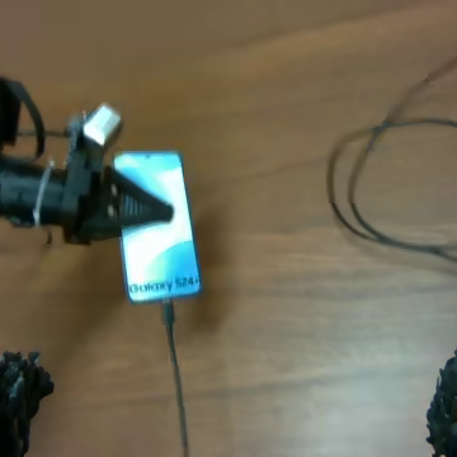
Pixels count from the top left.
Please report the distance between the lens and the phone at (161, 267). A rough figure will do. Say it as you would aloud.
Forty-one centimetres.
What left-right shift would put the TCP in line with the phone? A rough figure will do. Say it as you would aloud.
Left: eight centimetres.
